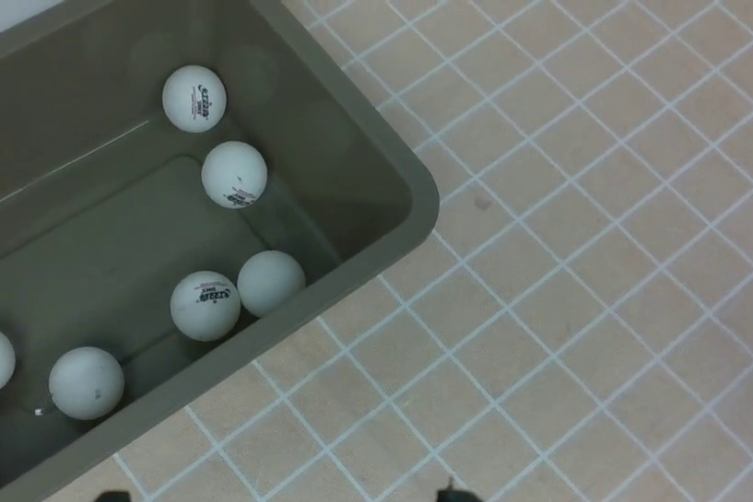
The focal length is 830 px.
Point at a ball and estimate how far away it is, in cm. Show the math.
Pixel: (205, 300)
Endpoints: (170, 306), (240, 306)
Size in the image = 240 - 170 = 70 px
Actual size ≈ 3.9 cm
Distance from the camera = focal length × actual size / size in the image = 830 × 3.9 / 70 = 46.2 cm
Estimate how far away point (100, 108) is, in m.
0.513
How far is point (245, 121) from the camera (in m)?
0.533
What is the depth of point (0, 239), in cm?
50.6
